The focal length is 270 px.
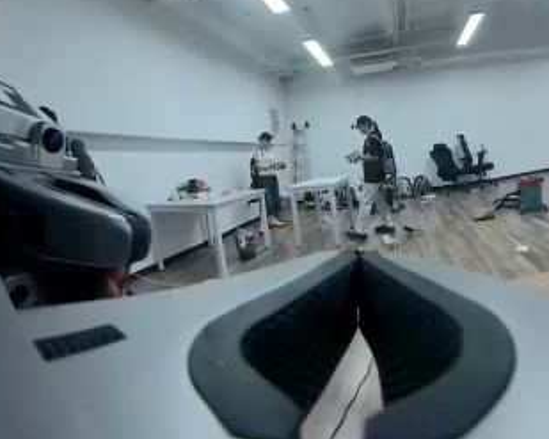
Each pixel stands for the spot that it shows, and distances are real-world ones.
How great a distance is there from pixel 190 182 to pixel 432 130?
4814 mm

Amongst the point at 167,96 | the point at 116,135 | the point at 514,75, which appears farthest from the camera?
the point at 514,75

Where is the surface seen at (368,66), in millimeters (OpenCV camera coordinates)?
(1841, -3082, 4633)

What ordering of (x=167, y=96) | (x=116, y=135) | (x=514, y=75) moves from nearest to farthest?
(x=116, y=135), (x=167, y=96), (x=514, y=75)

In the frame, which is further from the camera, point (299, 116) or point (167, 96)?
point (299, 116)

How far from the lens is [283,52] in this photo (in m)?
4.769

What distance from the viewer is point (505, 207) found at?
298.9 centimetres

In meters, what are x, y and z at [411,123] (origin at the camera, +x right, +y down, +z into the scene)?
(2.927, -1.968, 5.026)

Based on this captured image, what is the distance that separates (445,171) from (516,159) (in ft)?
5.782

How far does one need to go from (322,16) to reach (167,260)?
425.2 cm

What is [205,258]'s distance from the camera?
11.655ft

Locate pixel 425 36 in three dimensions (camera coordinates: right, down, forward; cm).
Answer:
(293.2, -357.0, 389.9)

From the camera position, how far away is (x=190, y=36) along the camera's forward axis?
328.9cm

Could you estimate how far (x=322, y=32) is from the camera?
409.4 centimetres

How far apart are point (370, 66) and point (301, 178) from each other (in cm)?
310.6

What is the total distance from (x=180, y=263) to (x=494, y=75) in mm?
6732

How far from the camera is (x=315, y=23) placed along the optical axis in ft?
12.405

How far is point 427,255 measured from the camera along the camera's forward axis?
2448mm

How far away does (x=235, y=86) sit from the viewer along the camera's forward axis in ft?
14.367

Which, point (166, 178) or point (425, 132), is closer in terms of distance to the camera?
point (166, 178)

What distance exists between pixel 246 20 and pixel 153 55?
64.29 inches

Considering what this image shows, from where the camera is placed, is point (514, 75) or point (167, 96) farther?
point (514, 75)

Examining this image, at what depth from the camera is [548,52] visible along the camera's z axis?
10.045 ft
